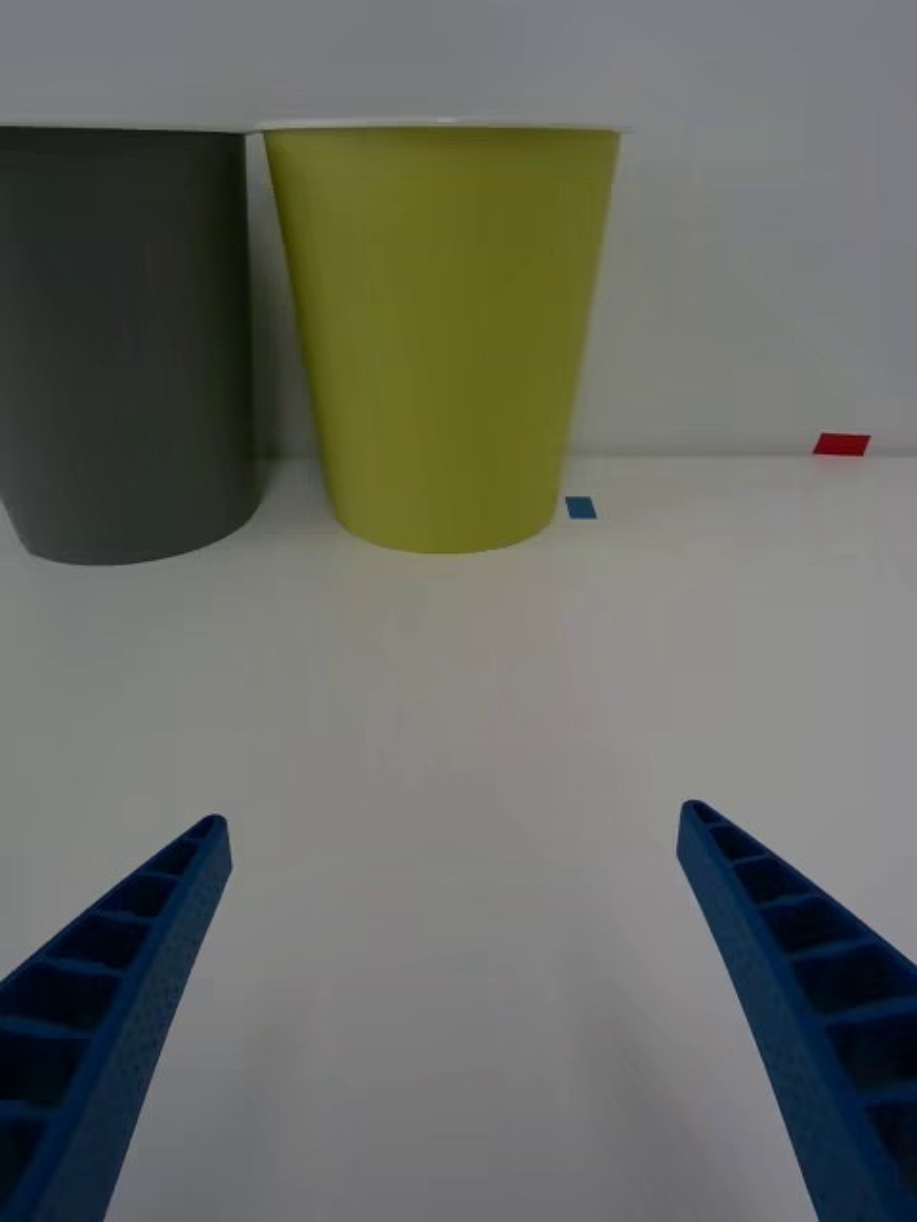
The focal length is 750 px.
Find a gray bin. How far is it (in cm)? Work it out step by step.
Location: (125, 329)
Edges: (128, 130), (128, 562)
Size in the image = 562 - 130 = 432 px
Actual size ~ 22.7 cm
Distance = focal length * actual size / size in the image = 750 * 22.7 / 432 = 39.4 cm
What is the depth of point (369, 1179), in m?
0.18
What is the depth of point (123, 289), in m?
0.37
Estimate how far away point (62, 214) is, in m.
0.34
